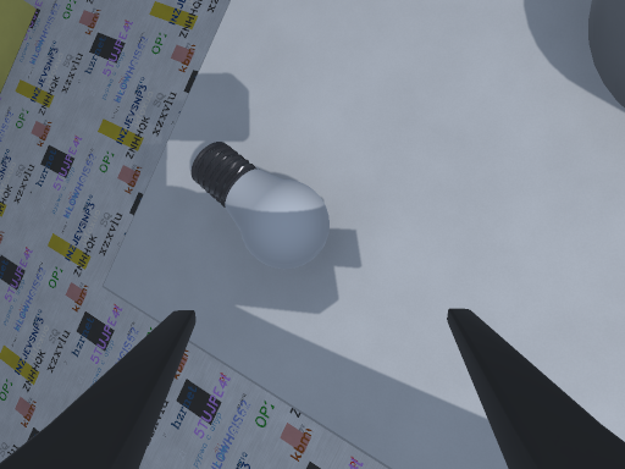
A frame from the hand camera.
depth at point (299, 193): 19.4 centimetres
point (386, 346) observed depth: 21.1 centimetres
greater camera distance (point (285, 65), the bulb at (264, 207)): point (285, 65)
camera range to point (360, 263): 21.8 centimetres
